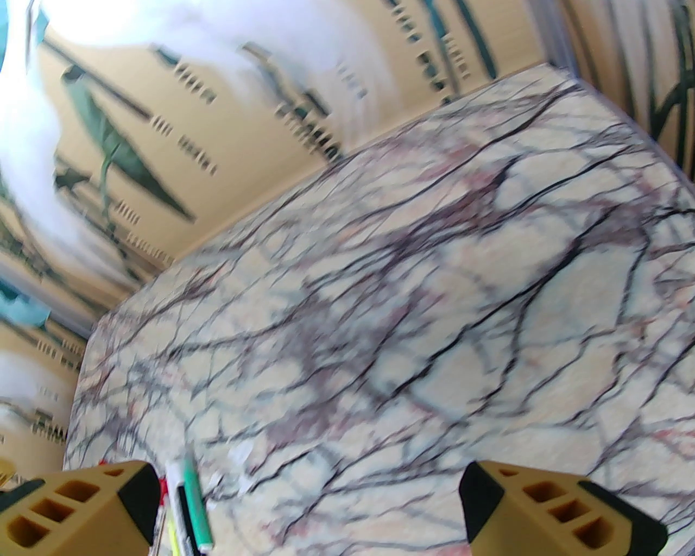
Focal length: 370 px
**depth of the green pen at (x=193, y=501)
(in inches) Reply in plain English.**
In camera coordinates, the green pen at (x=193, y=501) has a depth of 12.5 in.

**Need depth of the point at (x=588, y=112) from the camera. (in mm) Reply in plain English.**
Relative to the camera, the point at (x=588, y=112) sits at a depth of 282 mm.

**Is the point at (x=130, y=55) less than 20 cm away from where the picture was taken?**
No.

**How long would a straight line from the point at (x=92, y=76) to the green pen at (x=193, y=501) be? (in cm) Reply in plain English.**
The real-world distance between the point at (x=92, y=76) and the green pen at (x=193, y=501) is approximately 57.5 cm.

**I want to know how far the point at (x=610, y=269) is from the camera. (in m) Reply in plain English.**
The point at (x=610, y=269) sits 0.211 m from the camera.

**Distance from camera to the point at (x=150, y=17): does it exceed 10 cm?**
Yes.

